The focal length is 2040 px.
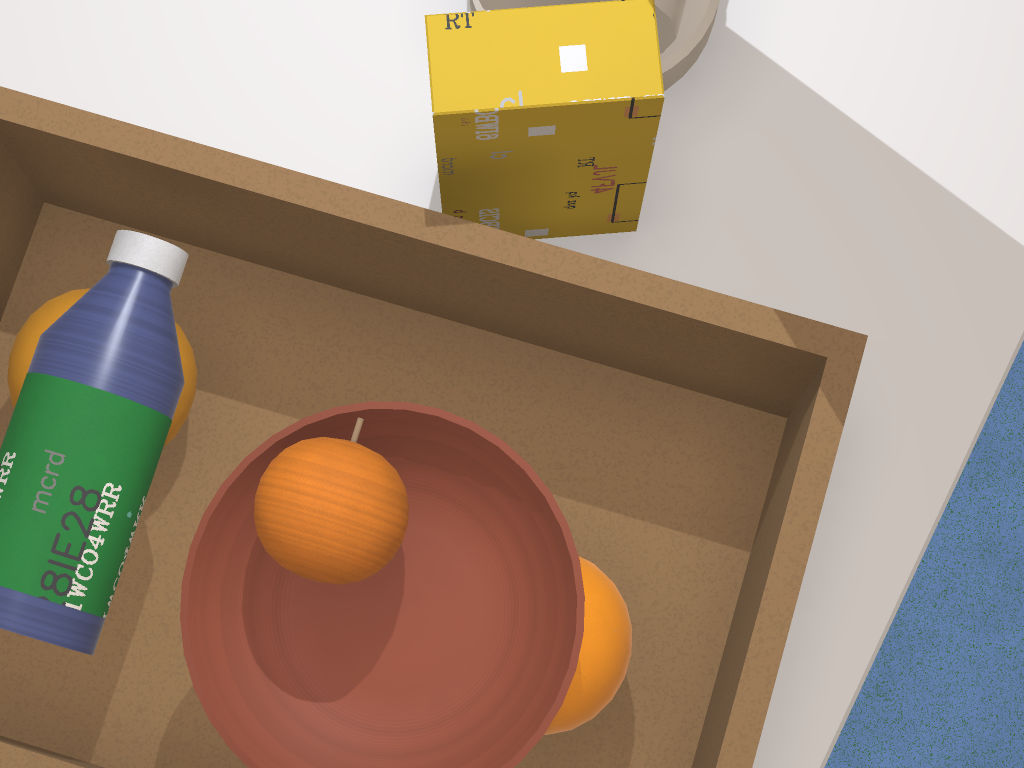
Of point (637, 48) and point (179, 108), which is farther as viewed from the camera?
point (179, 108)

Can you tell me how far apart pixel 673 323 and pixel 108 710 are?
30.0 cm

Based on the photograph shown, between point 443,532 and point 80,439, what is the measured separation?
0.487ft

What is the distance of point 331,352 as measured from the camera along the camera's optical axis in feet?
3.029

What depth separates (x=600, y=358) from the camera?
91.3 centimetres

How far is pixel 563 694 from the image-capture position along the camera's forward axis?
775mm

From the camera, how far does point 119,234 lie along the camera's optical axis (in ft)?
2.663

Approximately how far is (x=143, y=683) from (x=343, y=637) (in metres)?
0.119

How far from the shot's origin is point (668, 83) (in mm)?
943

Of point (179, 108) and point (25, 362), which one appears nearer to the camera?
point (25, 362)

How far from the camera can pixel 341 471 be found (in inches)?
30.34

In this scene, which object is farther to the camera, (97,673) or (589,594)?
(97,673)

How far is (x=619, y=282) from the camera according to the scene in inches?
31.87

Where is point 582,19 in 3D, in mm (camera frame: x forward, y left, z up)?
(777, -27, 139)

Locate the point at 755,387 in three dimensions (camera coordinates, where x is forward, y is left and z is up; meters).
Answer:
(0.881, -0.105, -0.002)

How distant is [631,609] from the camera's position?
89.8 cm

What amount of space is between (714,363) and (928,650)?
0.896m

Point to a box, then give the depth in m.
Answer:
(546, 115), 0.780 m
